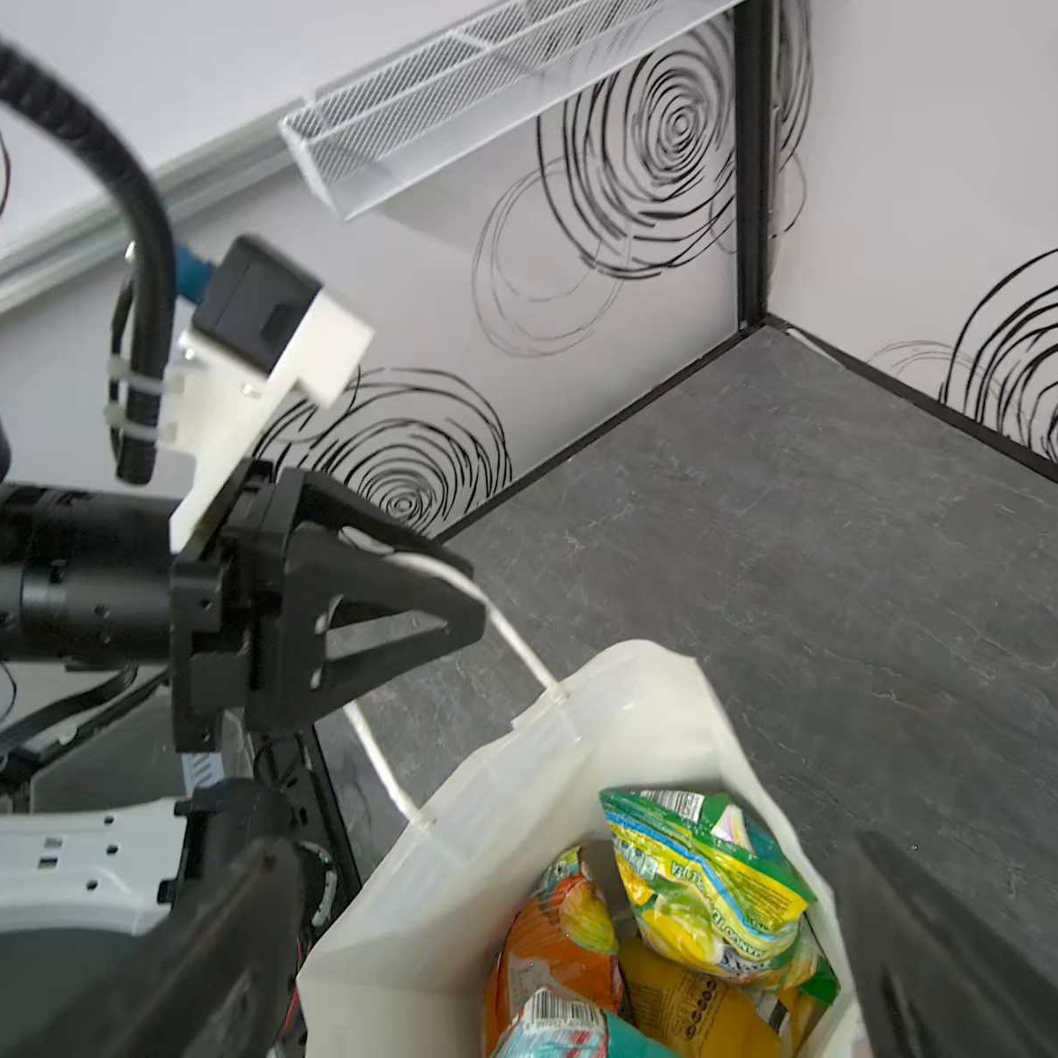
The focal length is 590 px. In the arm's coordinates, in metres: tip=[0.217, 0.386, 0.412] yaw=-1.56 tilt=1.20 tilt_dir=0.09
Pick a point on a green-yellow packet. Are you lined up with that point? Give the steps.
Green-yellow packet: pixel (708, 888)
Spot straight below the gripper: (673, 1027)
Gap right in the picture ≈ 0.026 m
Gap up in the picture ≈ 0.052 m
Picture right, in the arm's axes = (cos(yaw), sin(yaw)) = (cos(-1.56), sin(-1.56)) = (0.011, -1.000)
Picture up, in the arm's axes = (-sin(yaw), cos(yaw)) = (1.000, 0.011)
Move = gap right × picture right + gap up × picture up = 0.026 × (0.011, -1.000) + 0.052 × (1.000, 0.011) = (0.052, -0.025) m
New position = tip + move = (0.217, 0.386) + (0.052, -0.025) = (0.269, 0.361) m
Length of the move = √(0.052² + (-0.025)²) = 0.058 m
Lined up (within 0.02 m)? 0.058 ≥ 0.02, so no
